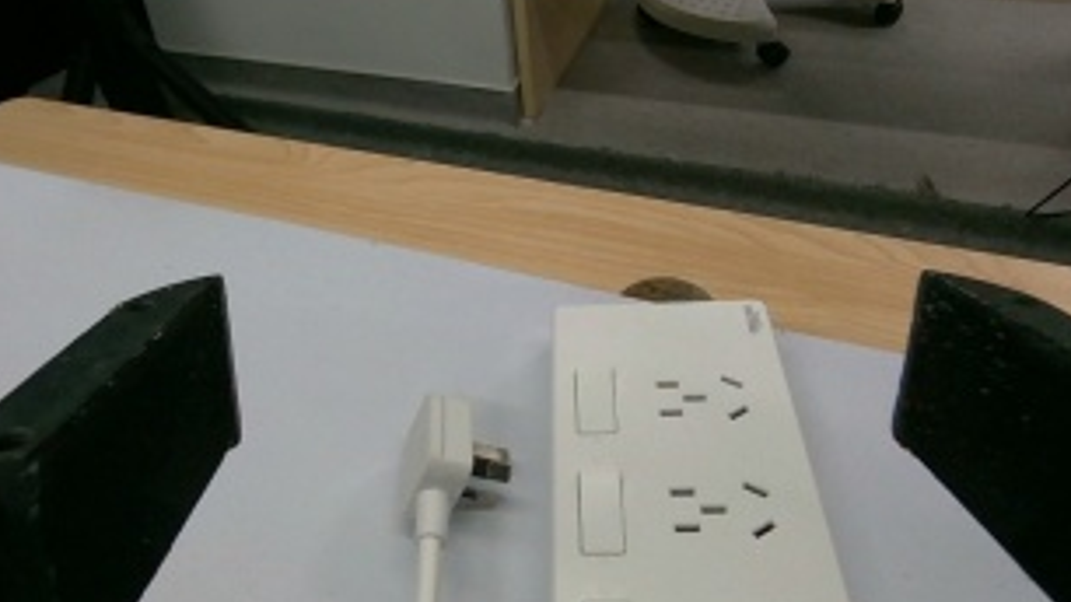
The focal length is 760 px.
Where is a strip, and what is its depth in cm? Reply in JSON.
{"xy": [687, 537], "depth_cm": 23.3}
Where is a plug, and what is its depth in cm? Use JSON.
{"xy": [449, 453], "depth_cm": 25.1}
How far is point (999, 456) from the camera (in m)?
0.08
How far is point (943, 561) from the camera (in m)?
0.24
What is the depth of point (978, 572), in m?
0.24
